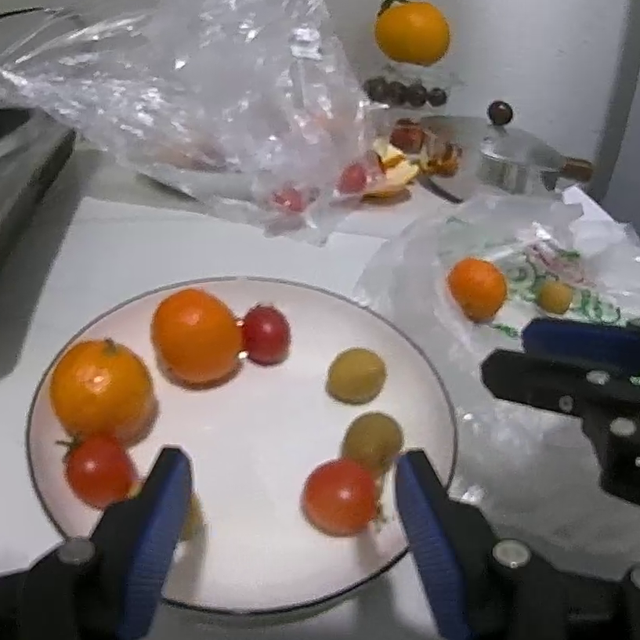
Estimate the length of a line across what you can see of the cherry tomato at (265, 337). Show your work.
Real size ≈ 3.1 cm
Opposite edges: (265, 304), (265, 366)
Size in the image = 366 - 304 = 62 px
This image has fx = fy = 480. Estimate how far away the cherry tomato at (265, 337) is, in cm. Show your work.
Depth = focal length × real size / size in the image = 480 × 3.1 / 62 = 24.0 cm
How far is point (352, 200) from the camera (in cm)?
41.1
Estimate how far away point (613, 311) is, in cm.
32.0
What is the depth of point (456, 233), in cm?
31.8
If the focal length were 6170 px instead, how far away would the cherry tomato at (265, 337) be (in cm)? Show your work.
Depth = focal length × real size / size in the image = 6170 × 3.1 / 62 = 308.5 cm
